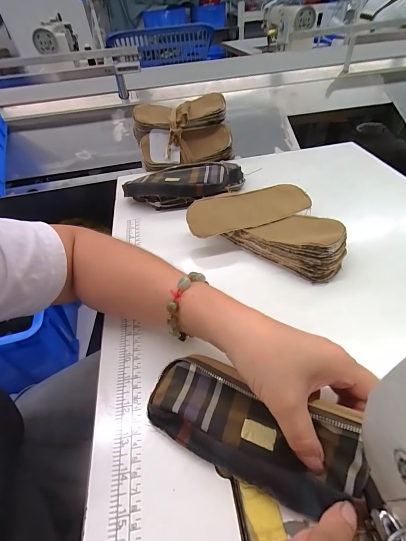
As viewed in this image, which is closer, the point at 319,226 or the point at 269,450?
the point at 269,450

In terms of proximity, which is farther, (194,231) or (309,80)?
(309,80)

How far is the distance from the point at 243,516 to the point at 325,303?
0.218 m

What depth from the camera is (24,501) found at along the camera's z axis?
30.6 cm

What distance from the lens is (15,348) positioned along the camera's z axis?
1.642 feet

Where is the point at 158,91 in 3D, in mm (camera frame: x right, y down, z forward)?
(-133, -531, 790)

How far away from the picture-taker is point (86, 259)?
0.277 m

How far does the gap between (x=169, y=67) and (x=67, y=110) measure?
49.0cm

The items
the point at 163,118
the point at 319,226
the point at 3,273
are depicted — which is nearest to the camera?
the point at 3,273

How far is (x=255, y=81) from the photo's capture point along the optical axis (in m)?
0.837

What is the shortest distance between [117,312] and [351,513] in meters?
0.252

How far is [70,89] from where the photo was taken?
760mm

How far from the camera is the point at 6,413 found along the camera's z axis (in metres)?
0.284

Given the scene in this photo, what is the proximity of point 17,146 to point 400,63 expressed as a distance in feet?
3.962

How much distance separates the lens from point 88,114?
78.8 centimetres

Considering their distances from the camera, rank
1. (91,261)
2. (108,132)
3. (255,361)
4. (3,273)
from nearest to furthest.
(255,361) < (3,273) < (91,261) < (108,132)

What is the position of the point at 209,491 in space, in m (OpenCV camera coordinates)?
(0.005, 0.168, 0.203)

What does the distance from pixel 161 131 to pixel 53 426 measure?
1.801 ft

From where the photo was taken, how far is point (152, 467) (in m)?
0.216

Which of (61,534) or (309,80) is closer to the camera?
(61,534)

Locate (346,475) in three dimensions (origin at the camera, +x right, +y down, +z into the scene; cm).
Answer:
(10.3, 14.7, 19.1)

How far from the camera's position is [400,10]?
5.444 feet

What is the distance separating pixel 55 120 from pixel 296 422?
948 mm
